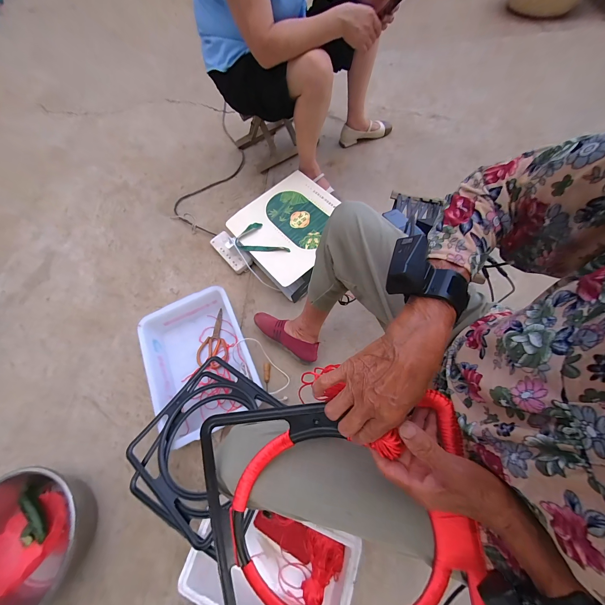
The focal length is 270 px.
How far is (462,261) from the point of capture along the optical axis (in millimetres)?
279

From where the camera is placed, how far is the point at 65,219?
122.6cm

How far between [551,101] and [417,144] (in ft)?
2.442

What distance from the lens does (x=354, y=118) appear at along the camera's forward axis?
1.089m

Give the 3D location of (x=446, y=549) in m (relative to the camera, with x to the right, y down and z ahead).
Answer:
(0.168, 0.288, 0.310)

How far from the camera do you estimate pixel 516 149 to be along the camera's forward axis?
4.193ft

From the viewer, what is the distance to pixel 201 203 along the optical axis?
1148 millimetres

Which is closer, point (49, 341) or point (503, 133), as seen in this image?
point (49, 341)

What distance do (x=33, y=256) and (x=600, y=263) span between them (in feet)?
5.386

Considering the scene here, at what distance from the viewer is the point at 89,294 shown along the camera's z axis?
101.5cm

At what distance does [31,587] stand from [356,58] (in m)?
1.647

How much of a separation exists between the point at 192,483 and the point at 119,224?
105.2 cm

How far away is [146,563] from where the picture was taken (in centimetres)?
67.8

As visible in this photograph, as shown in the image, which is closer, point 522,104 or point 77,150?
point 522,104

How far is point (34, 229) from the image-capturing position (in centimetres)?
113.0

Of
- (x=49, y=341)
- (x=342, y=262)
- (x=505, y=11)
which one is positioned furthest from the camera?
(x=505, y=11)

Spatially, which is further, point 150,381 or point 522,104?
point 522,104

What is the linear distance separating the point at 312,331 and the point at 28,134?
196.8 cm

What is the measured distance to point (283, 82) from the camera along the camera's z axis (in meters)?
0.782

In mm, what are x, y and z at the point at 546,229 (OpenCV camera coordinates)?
(238, -71, 258)

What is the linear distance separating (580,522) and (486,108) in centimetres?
148.0

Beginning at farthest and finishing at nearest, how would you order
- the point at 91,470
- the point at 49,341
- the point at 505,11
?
the point at 505,11, the point at 49,341, the point at 91,470

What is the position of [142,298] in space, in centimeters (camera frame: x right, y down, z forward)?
(-60.1, -1.6, 99.6)
